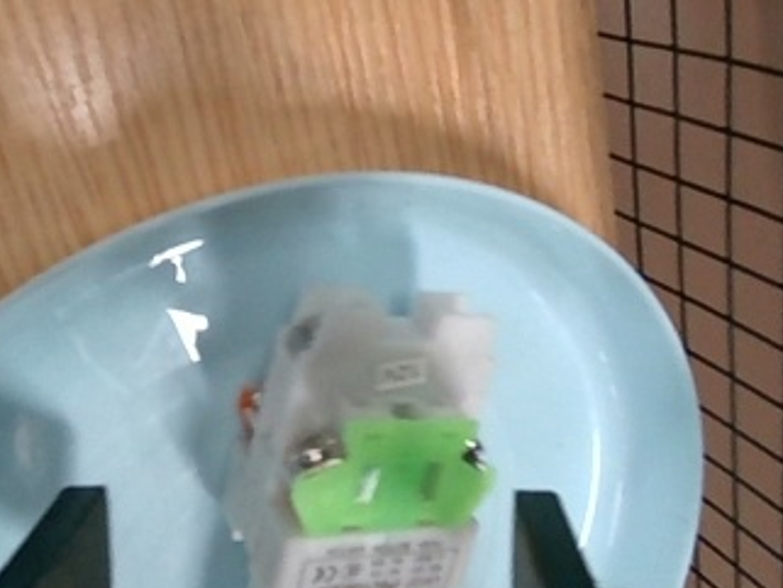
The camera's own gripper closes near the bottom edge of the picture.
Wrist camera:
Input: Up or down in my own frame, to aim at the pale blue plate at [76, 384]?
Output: up
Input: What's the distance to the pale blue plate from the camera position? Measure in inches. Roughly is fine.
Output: 6
